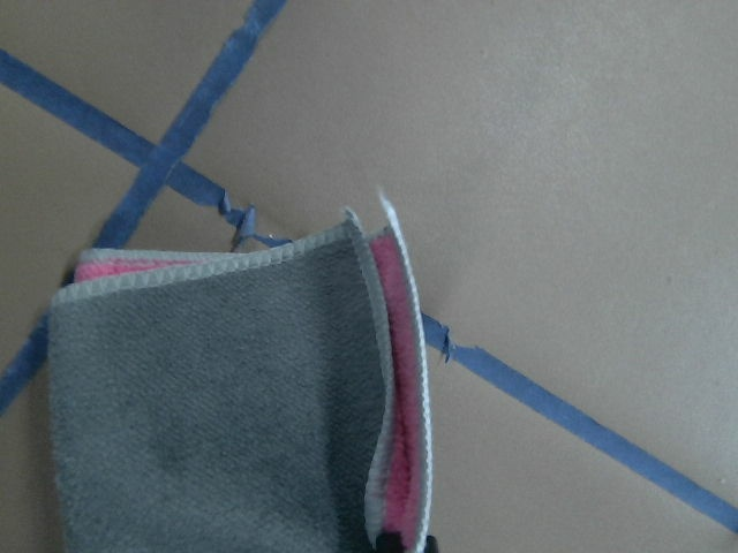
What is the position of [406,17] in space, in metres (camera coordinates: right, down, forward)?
(0.015, -0.105, 0.214)

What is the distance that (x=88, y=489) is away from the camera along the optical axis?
0.179 meters

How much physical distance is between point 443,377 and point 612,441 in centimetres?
8.4

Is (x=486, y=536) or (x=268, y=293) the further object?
(x=486, y=536)

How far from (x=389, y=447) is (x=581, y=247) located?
0.121m

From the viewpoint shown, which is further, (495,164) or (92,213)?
(495,164)

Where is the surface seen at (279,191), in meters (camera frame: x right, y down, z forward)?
(-0.034, -0.033, 0.204)

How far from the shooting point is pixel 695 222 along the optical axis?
0.795 feet

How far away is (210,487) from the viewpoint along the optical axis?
0.183 m

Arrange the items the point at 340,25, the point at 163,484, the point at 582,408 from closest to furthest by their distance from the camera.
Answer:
the point at 163,484
the point at 340,25
the point at 582,408

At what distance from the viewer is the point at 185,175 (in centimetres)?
19.7

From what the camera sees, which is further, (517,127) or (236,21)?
(517,127)

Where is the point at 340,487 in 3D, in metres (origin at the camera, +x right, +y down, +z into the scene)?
(-0.010, 0.072, 0.186)

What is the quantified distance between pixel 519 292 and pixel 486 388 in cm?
4.3

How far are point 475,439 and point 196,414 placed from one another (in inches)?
4.36

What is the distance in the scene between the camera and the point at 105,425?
0.182 meters

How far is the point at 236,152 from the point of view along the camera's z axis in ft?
0.659

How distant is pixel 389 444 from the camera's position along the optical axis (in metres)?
0.182

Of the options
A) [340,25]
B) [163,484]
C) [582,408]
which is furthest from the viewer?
[582,408]

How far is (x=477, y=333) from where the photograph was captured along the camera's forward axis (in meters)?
0.221

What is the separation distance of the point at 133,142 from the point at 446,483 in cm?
17.8

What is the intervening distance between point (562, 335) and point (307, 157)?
130 mm

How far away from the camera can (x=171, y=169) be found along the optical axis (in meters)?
0.196
